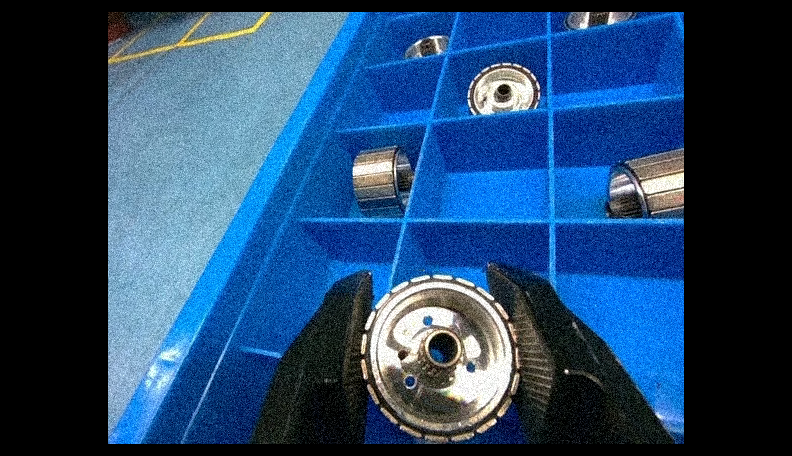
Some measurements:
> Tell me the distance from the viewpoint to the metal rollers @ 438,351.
approximately 0.087 metres
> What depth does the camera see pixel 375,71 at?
approximately 0.212 metres
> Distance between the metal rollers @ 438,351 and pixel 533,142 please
approximately 0.118 metres
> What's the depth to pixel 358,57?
approximately 0.210 metres
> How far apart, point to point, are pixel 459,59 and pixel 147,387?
approximately 0.198 metres
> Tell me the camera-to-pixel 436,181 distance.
approximately 0.175 metres
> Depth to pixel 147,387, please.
approximately 0.102 metres
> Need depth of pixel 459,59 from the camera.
approximately 0.193 metres
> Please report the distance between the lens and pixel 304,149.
approximately 0.161 metres
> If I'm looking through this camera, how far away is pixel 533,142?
approximately 0.164 metres
